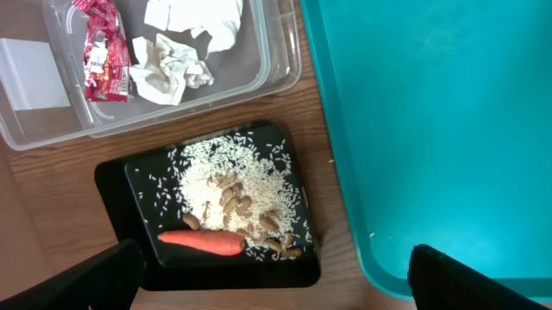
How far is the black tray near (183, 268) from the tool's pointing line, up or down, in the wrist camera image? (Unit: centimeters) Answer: down 25.1
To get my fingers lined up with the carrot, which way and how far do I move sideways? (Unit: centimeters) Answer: left 6.9
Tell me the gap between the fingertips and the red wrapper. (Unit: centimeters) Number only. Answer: 34.0
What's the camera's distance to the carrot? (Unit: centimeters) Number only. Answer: 34.6
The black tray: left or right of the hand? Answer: left
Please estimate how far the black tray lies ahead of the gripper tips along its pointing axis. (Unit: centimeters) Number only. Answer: 21.9
